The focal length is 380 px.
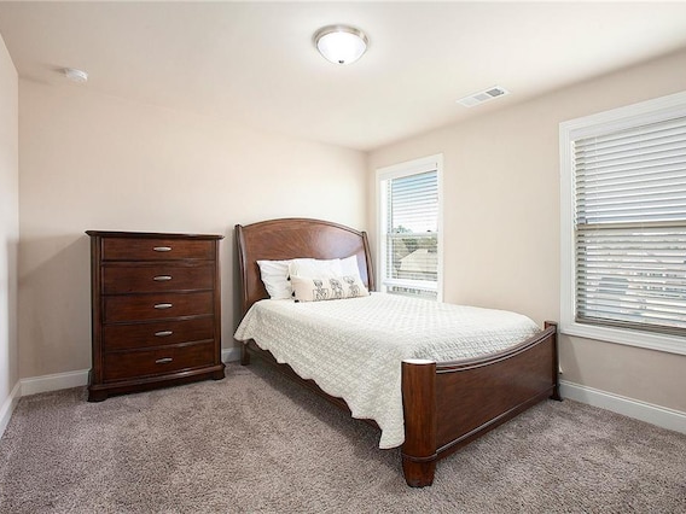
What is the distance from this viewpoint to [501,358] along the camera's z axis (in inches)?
85.1

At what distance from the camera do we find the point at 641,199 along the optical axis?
2.42 metres

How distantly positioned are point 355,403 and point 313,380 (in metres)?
0.54

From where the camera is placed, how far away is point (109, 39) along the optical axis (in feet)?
7.60

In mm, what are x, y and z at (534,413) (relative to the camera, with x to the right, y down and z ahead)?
(1302, 1062, 2492)

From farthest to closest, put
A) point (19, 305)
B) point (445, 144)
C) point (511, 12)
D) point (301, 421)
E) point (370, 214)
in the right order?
1. point (370, 214)
2. point (445, 144)
3. point (19, 305)
4. point (301, 421)
5. point (511, 12)

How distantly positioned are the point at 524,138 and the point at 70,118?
3.65 meters

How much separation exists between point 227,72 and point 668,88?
115 inches

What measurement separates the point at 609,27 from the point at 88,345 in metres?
4.22

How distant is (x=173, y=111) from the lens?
3.46 m

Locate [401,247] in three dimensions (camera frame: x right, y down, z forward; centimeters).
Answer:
(71, -11, 446)

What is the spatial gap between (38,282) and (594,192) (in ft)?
13.8

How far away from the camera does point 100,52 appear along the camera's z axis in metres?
2.47

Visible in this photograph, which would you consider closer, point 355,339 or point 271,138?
point 355,339

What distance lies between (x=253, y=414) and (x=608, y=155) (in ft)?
10.0

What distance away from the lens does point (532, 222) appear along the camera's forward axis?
300 centimetres

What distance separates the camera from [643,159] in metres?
2.42

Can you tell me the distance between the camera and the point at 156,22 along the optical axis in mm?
2139

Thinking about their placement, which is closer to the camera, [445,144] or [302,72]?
[302,72]

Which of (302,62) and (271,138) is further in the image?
(271,138)

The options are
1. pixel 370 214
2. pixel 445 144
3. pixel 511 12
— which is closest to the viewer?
pixel 511 12

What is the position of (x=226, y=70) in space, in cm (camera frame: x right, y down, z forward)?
(-81, -131, 267)

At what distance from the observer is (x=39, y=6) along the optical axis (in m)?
2.04
